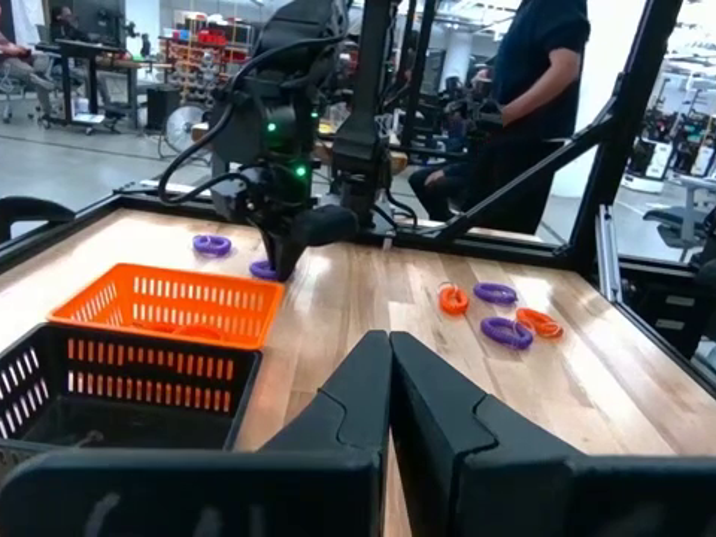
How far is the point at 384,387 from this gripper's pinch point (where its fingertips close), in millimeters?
33

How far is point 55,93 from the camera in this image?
3607 millimetres

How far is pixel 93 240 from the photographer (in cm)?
61.9

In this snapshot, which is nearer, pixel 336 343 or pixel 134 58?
pixel 336 343

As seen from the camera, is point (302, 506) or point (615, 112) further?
point (615, 112)

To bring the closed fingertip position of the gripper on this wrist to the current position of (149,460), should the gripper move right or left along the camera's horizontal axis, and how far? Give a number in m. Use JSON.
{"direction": "left", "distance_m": 0.024}

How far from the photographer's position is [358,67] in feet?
2.153

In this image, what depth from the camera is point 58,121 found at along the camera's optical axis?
3.847 m

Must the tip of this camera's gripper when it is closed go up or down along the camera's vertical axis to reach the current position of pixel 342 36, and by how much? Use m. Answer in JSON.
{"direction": "up", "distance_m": 0.256}

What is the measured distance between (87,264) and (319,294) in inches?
10.65

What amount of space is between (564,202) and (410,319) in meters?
0.480

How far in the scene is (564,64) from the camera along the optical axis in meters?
1.315

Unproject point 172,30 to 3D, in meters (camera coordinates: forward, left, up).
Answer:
(3.340, 1.294, 1.656)

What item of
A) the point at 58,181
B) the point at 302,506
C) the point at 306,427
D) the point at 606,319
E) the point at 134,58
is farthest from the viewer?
the point at 134,58

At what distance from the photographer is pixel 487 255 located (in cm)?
77.3

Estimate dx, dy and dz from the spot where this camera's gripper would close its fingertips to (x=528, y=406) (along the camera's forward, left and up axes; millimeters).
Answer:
(313, -141, -101)

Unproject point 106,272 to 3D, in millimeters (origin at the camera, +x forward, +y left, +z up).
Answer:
(415, 218, -3)

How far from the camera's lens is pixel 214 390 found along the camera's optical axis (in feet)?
1.133

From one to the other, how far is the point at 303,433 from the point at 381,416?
0.038 ft

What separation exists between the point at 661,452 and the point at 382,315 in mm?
283

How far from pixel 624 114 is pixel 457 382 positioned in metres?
0.746

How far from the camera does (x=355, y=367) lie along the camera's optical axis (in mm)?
84

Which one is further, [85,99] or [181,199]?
[85,99]

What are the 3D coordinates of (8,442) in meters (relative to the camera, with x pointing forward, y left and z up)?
(0.235, 0.175, -0.087)

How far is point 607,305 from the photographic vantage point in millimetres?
663

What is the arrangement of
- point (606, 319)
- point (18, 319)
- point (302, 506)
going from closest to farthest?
point (302, 506) → point (18, 319) → point (606, 319)

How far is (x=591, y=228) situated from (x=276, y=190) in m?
0.515
